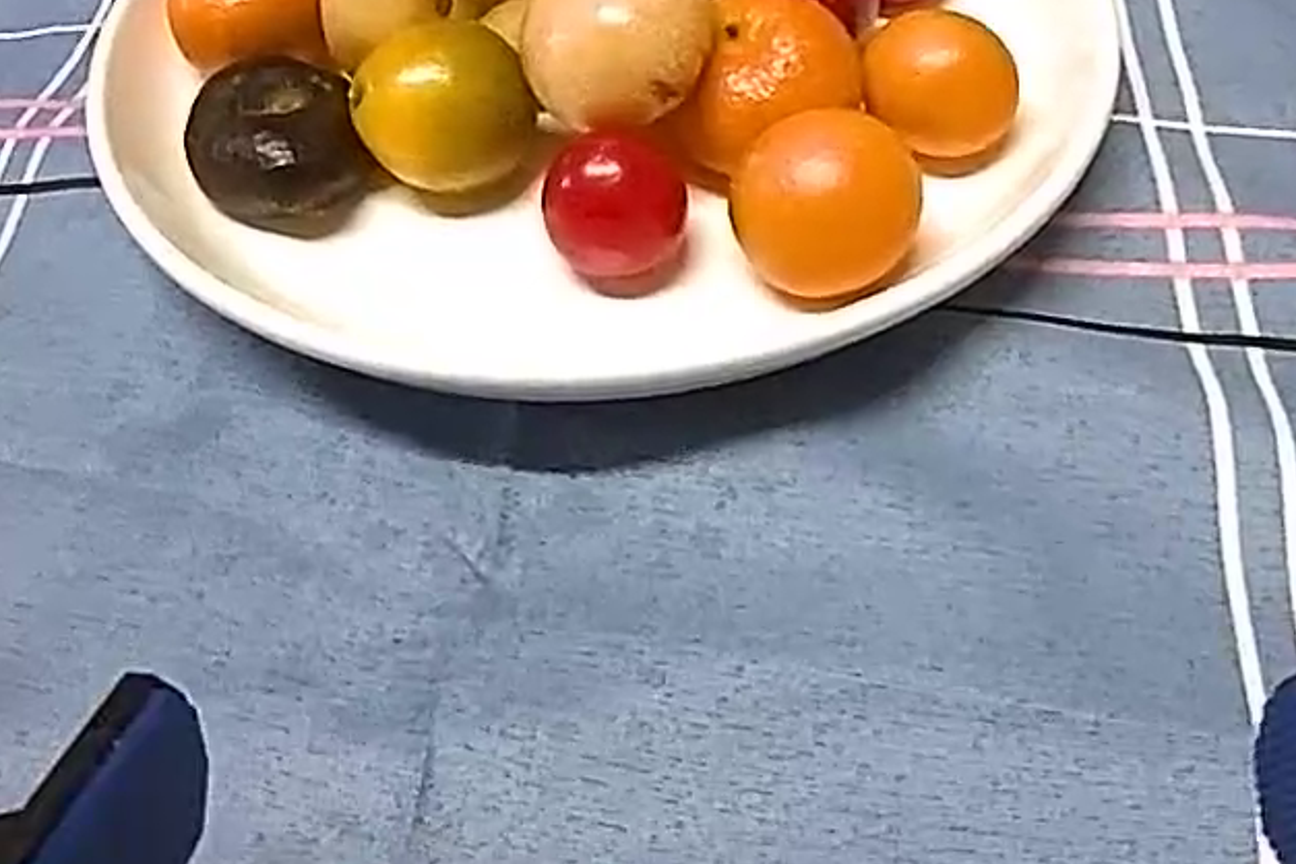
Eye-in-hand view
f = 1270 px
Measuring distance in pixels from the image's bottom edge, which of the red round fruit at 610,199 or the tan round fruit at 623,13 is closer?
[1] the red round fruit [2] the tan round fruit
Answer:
[1] the red round fruit
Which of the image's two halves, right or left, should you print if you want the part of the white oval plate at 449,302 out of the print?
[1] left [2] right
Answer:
[2] right
